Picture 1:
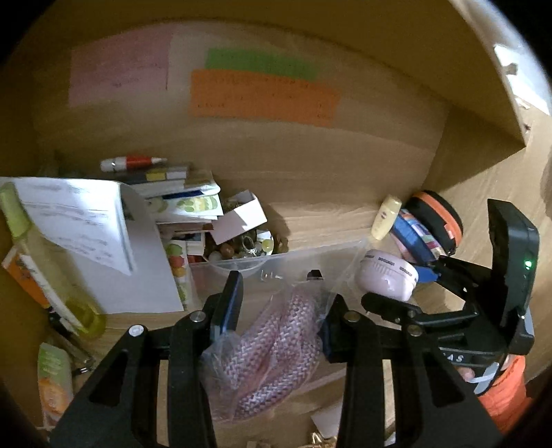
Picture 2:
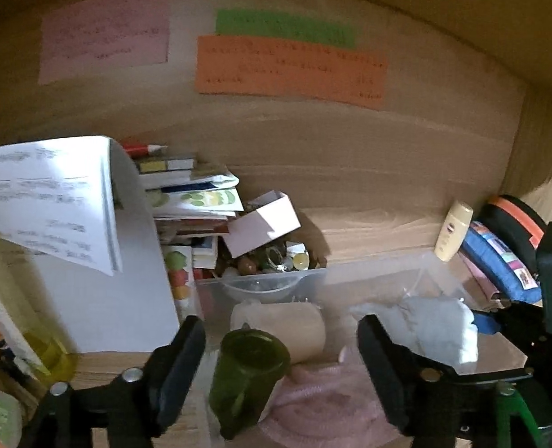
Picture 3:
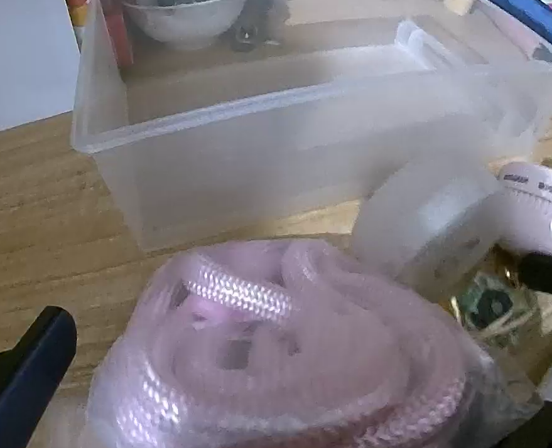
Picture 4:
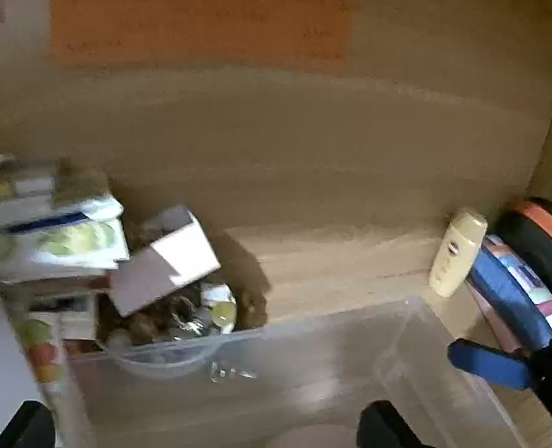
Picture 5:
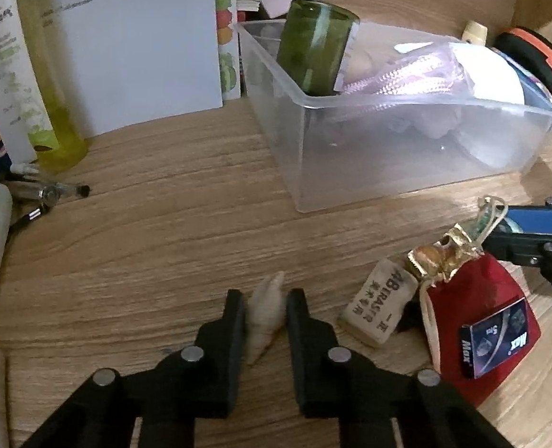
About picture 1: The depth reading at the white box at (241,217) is 25.8 cm.
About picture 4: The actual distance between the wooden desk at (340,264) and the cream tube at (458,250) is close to 13.3 cm.
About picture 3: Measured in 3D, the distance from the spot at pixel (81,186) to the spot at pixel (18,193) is 4.4 cm.
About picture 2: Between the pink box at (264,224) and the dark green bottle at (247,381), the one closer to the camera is the dark green bottle.
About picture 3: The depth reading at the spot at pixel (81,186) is 19.6 cm.
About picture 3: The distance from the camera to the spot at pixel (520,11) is 30.3 cm.
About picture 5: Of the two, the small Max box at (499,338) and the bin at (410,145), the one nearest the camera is the small Max box.
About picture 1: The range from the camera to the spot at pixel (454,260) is 17.2 cm.
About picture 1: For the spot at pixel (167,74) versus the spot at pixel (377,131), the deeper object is the spot at pixel (377,131).
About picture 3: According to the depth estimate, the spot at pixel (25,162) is 20.7 cm from the camera.
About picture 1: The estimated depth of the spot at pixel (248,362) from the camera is 6.5 cm.
